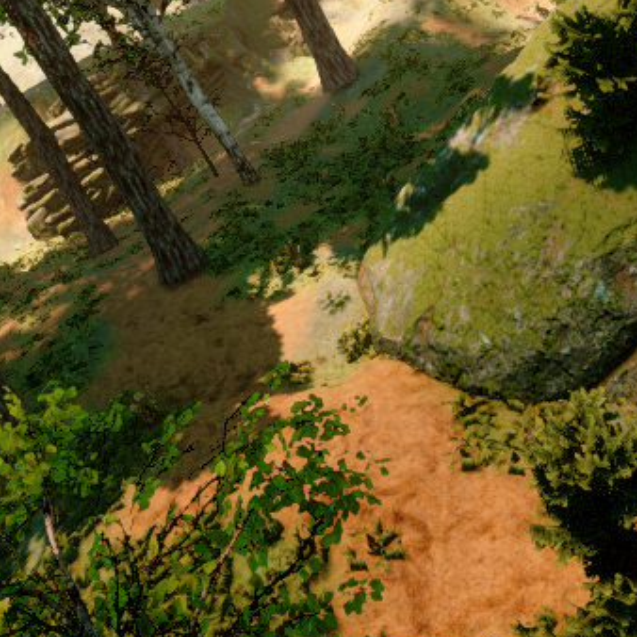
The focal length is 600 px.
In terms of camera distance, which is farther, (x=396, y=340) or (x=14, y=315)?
(x=14, y=315)

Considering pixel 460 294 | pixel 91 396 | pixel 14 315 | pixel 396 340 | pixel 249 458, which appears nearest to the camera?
pixel 249 458

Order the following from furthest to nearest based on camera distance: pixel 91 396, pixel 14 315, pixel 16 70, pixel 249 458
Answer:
pixel 16 70 > pixel 14 315 > pixel 91 396 > pixel 249 458

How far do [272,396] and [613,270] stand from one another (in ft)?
21.7

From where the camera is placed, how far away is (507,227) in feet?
34.0

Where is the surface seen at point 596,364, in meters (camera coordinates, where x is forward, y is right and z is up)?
(9.27, 4.07, -0.59)

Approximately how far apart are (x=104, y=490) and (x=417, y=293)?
23.0 ft

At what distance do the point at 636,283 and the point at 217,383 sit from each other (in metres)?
8.92

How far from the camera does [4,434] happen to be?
5081 millimetres

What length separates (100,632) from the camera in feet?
19.6

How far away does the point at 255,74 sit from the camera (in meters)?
38.5

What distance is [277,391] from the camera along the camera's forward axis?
1251 cm

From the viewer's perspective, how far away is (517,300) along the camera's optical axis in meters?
9.84

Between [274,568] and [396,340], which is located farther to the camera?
[396,340]

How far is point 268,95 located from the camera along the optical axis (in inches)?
1484

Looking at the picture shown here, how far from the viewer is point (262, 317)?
14.7 m

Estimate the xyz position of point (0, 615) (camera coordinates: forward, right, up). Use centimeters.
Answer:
(347, -169, -152)

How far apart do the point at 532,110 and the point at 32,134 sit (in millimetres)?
20513

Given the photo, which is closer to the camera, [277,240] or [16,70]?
[277,240]

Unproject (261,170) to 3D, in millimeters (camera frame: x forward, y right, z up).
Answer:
(24340, -2419, 6243)

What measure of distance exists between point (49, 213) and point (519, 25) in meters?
28.0

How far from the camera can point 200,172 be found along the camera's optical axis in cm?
2924

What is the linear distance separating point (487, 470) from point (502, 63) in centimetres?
1708
